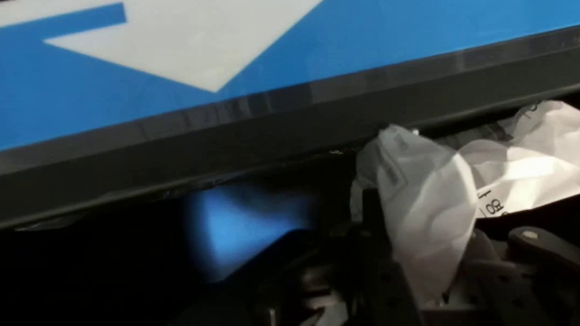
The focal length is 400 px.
**Question:** If I drew a straight line from the spot at [236, 99] to the spot at [516, 105], how long would it be?
Options: 0.06 m | 0.10 m
**Answer:** 0.10 m

**Question:** I'd like the distance from the camera to the spot at [407, 208].
Options: 0.12 m | 0.07 m | 0.04 m
**Answer:** 0.12 m

**Question:** Estimate the camera's range to the spot at [491, 74].
Options: 1.01 m | 0.14 m | 0.27 m | 0.52 m
**Answer:** 0.14 m

**Question:** what is distance of the spot at [516, 105] to the camera
Options: 0.07 m | 0.14 m
**Answer:** 0.14 m

